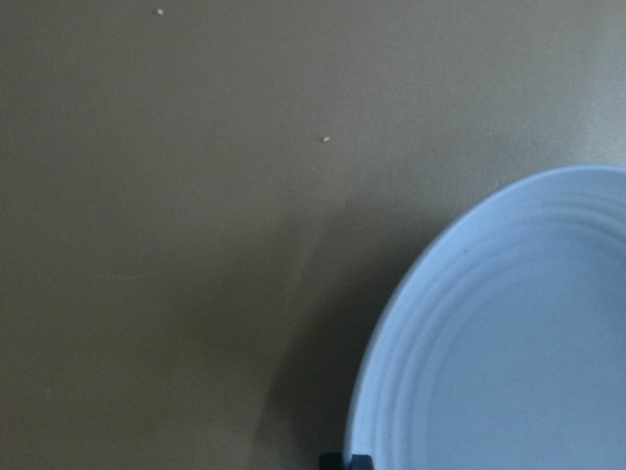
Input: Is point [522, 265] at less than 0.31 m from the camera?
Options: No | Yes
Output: Yes
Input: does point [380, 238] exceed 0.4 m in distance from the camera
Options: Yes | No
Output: No
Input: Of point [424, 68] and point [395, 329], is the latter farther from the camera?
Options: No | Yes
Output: No
